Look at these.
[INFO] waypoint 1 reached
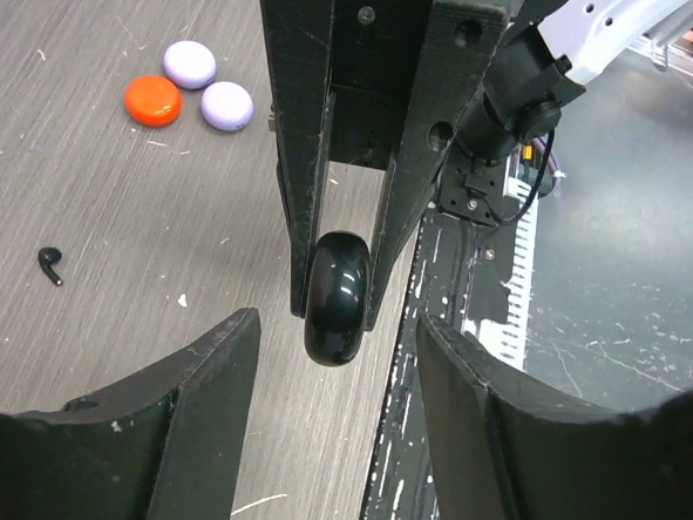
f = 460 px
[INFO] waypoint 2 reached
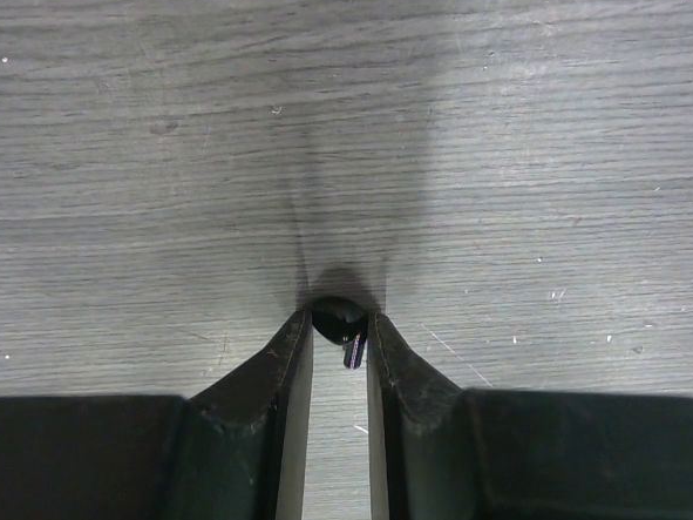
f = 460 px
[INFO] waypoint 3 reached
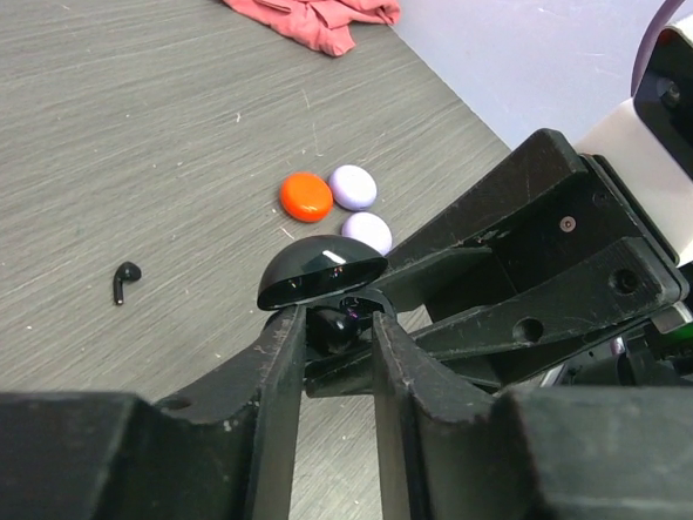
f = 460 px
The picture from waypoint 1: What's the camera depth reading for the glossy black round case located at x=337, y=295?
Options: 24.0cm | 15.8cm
15.8cm
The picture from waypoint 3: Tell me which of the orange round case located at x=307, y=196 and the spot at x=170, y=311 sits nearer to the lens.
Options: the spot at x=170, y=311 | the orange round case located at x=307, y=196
the spot at x=170, y=311
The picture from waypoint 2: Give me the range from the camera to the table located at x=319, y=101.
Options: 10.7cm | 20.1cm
10.7cm
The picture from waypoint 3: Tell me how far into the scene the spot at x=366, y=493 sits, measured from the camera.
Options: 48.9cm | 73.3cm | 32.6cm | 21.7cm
32.6cm
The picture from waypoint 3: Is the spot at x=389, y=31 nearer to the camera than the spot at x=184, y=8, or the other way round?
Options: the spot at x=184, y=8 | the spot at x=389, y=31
the spot at x=184, y=8
